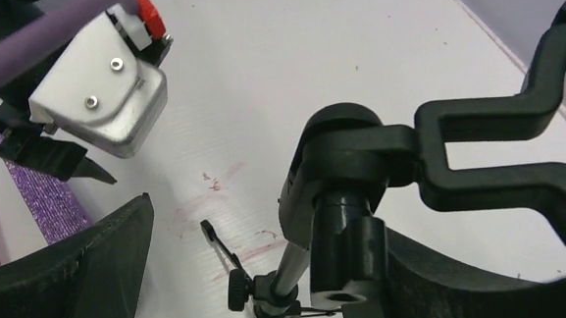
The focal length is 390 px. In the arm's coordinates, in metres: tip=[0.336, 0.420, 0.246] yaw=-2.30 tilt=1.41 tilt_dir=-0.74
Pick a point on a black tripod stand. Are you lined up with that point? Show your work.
Black tripod stand: pixel (348, 157)
Going straight down, the gripper lands at: (234, 280)
Offset right in the picture: about 0.023 m
Offset up in the picture: about -0.015 m (as if seen from straight overhead; perspective puts the point's pixel above the landing spot)
Picture right, in the arm's axes = (cos(yaw), sin(yaw)) = (cos(-2.30), sin(-2.30)) = (-0.666, -0.746)
Picture up, in the arm's axes = (-sin(yaw), cos(yaw)) = (0.746, -0.666)
Move = offset right * picture right + offset up * picture up = 0.023 * (-0.666, -0.746) + (-0.015) * (0.746, -0.666) = (-0.027, -0.007) m
Goal = tip + move = (0.336, 0.420) + (-0.027, -0.007) = (0.309, 0.413) m
Distance to move = sqrt((-0.027)^2 + (-0.007)^2) = 0.028 m
Lined up (within 0.02 m)? 0.028 >= 0.02, so no
